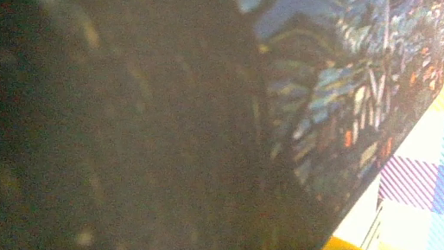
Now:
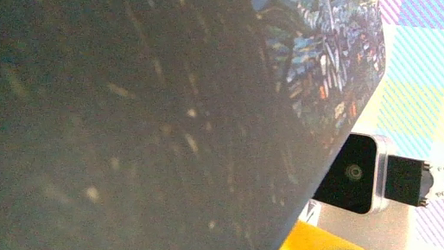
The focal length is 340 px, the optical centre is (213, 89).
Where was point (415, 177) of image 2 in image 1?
out of view
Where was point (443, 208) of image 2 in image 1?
out of view
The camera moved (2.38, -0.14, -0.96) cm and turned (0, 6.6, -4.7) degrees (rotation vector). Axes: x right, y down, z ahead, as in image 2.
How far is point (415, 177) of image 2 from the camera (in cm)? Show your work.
Same point in image 1: out of view, so can't triangulate
Depth ≈ 17.1 cm
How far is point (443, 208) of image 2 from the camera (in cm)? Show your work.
Same point in image 1: out of view, so can't triangulate
Depth ≈ 54.6 cm
